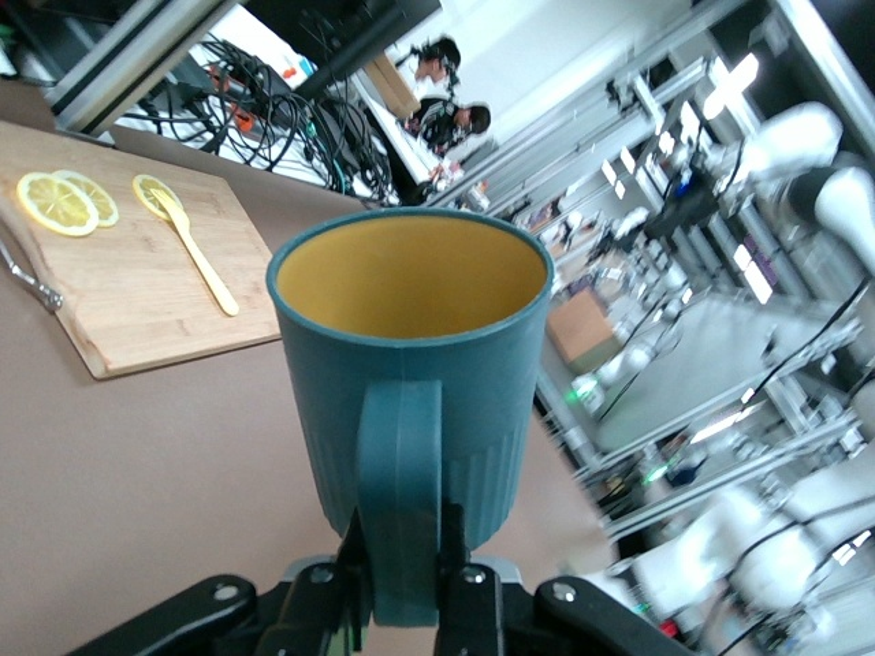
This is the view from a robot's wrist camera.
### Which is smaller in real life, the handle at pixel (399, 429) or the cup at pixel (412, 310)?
The handle.

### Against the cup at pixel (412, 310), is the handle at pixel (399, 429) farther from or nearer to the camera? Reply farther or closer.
Closer.

